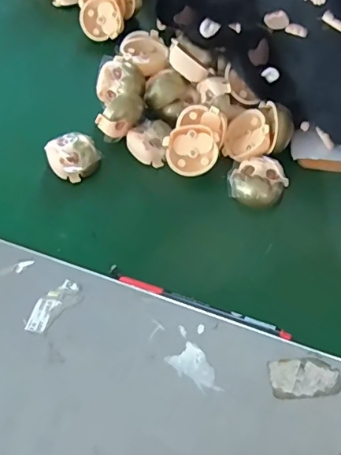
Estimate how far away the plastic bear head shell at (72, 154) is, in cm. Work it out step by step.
Endpoints: (61, 135), (85, 178)
Actual span ≈ 4.7 cm
Span in pixels = √((85 − 61)² + (178 − 135)²) = 49 px
Focal length ≈ 480 px
Depth = focal length × actual span / span in pixels = 480 × 4.7 / 49 = 46.0 cm
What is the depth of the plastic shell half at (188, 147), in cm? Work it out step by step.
Endpoints: (165, 151), (219, 151)
Actual span ≈ 5.1 cm
Span in pixels = 219 − 165 = 54 px
Depth = focal length × actual span / span in pixels = 480 × 5.1 / 54 = 45.3 cm
